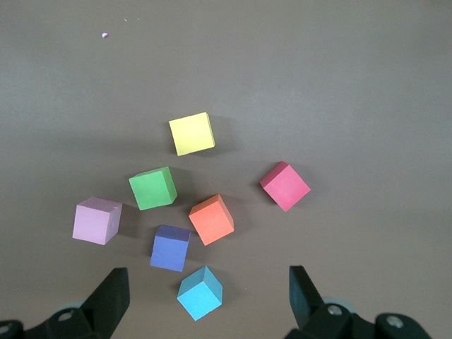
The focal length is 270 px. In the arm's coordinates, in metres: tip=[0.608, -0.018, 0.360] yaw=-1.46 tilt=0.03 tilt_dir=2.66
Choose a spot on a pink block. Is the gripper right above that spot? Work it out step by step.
Pink block: at (283, 183)
Where the gripper would land: (223, 175)
Offset right in the image ≈ 0.104 m
Offset up in the image ≈ -0.007 m
Image right, in the arm's axes = (cos(yaw), sin(yaw)) = (cos(-1.46), sin(-1.46)) = (0.111, -0.994)
Image up, in the arm's axes = (-sin(yaw), cos(yaw)) = (0.994, 0.111)
Move = offset right × image right + offset up × image up = 0.104 × (0.111, -0.994) + (-0.007) × (0.994, 0.111) = (0.005, -0.104) m
Target = tip + move = (0.608, -0.018) + (0.005, -0.104) = (0.613, -0.122) m
Length of the move = √(0.005² + (-0.104)²) = 0.104 m
Lined up (within 0.02 m)? 0.104 ≥ 0.02, so no
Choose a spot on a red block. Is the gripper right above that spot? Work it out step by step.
Red block: at (210, 218)
Where the gripper would land: (223, 175)
Offset right in the image ≈ -0.022 m
Offset up in the image ≈ -0.067 m
Image right, in the arm's axes = (cos(yaw), sin(yaw)) = (cos(-1.46), sin(-1.46)) = (0.111, -0.994)
Image up, in the arm's axes = (-sin(yaw), cos(yaw)) = (0.994, 0.111)
Move = offset right × image right + offset up × image up = -0.022 × (0.111, -0.994) + (-0.067) × (0.994, 0.111) = (-0.069, 0.014) m
Target = tip + move = (0.608, -0.018) + (-0.069, 0.014) = (0.539, -0.004) m
Length of the move = √((-0.069)² + 0.014²) = 0.070 m
Lined up (within 0.02 m)? 0.070 ≥ 0.02, so no
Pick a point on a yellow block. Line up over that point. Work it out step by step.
Yellow block: at (192, 131)
Where the gripper would land: (223, 175)
Offset right in the image ≈ -0.049 m
Offset up in the image ≈ 0.085 m
Image right, in the arm's axes = (cos(yaw), sin(yaw)) = (cos(-1.46), sin(-1.46)) = (0.111, -0.994)
Image up, in the arm's axes = (-sin(yaw), cos(yaw)) = (0.994, 0.111)
Move = offset right × image right + offset up × image up = -0.049 × (0.111, -0.994) + 0.085 × (0.994, 0.111) = (0.079, 0.058) m
Target = tip + move = (0.608, -0.018) + (0.079, 0.058) = (0.687, 0.040) m
Length of the move = √(0.079² + 0.058²) = 0.098 m
Lined up before moving (within 0.02 m)? 0.098 ≥ 0.02, so no
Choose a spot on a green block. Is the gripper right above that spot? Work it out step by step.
Green block: at (152, 186)
Where the gripper would land: (223, 175)
Offset right in the image ≈ -0.120 m
Offset up in the image ≈ -0.009 m
Image right, in the arm's axes = (cos(yaw), sin(yaw)) = (cos(-1.46), sin(-1.46)) = (0.111, -0.994)
Image up, in the arm's axes = (-sin(yaw), cos(yaw)) = (0.994, 0.111)
Move = offset right × image right + offset up × image up = -0.120 × (0.111, -0.994) + (-0.009) × (0.994, 0.111) = (-0.022, 0.118) m
Target = tip + move = (0.608, -0.018) + (-0.022, 0.118) = (0.586, 0.100) m
Length of the move = √((-0.022)² + 0.118²) = 0.120 m
Lined up (within 0.02 m)? 0.120 ≥ 0.02, so no
